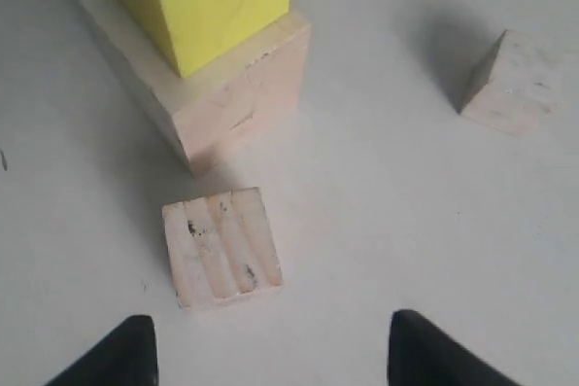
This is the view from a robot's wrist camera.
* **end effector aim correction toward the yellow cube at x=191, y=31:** 30 mm left, then 75 mm up
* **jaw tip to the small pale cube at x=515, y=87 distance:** 221 mm
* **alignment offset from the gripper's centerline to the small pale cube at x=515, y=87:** 136 mm right, then 47 mm up
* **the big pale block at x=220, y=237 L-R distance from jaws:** 22 mm left
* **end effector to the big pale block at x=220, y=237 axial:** 108 mm
